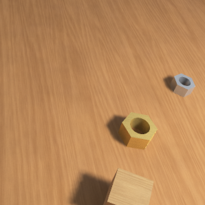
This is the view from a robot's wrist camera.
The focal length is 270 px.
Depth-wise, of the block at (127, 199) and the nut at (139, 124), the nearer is the block.
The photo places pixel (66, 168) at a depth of 23.8 centimeters.
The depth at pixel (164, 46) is 40.9 centimeters.
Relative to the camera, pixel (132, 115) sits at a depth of 27.5 centimeters.
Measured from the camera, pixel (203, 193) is 24.6 centimeters away.
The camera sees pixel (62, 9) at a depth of 41.3 centimeters.
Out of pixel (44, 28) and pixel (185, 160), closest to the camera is pixel (185, 160).
